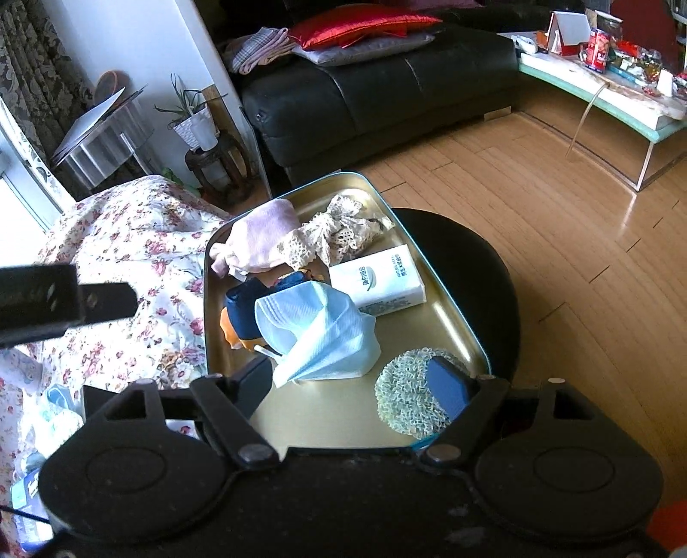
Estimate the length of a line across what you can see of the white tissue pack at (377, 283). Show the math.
True size ~ 5.2 cm
Endpoints: (368, 255), (387, 314)
Size in pixels = sqrt((387 - 368)**2 + (314 - 255)**2) = 62 px
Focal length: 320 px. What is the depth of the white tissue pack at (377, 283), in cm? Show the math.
Depth = focal length * true size / size in pixels = 320 * 5.2 / 62 = 26.8 cm
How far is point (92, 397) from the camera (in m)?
0.20
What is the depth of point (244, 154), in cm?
104.2
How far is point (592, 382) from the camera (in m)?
0.46
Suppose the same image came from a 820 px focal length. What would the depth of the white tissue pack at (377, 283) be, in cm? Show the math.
Depth = focal length * true size / size in pixels = 820 * 5.2 / 62 = 68.8 cm
